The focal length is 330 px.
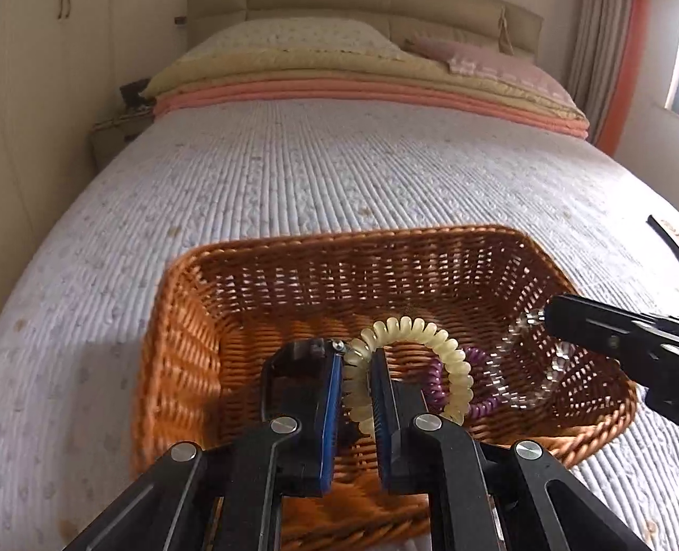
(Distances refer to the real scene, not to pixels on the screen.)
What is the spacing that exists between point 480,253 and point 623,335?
17.5 centimetres

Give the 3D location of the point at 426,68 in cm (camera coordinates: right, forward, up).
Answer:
(27.6, 88.9, 68.3)

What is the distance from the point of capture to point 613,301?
288 mm

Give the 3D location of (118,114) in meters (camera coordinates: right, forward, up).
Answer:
(-1.124, 1.210, 0.807)

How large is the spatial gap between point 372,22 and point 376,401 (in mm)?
1636

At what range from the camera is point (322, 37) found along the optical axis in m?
0.832

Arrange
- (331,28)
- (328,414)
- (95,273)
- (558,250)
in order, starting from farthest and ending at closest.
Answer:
1. (331,28)
2. (558,250)
3. (95,273)
4. (328,414)

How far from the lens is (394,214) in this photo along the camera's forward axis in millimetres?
381

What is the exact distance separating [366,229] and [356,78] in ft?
2.551

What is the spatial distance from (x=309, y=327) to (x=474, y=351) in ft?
0.380

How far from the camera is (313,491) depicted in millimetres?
65

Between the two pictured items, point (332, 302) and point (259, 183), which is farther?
point (259, 183)

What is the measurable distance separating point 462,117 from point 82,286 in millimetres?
1048

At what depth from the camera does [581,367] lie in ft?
0.573

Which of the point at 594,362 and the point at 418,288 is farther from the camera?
the point at 418,288

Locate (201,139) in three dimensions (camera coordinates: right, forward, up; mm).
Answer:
(-281, 575, 273)

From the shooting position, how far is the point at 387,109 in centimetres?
83.7

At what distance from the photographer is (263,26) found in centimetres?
82.5

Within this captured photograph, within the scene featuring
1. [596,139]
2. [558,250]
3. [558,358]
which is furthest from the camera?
[596,139]

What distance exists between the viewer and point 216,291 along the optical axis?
219mm

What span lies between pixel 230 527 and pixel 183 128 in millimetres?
801

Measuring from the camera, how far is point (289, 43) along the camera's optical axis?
31.81 inches

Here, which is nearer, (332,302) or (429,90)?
(332,302)
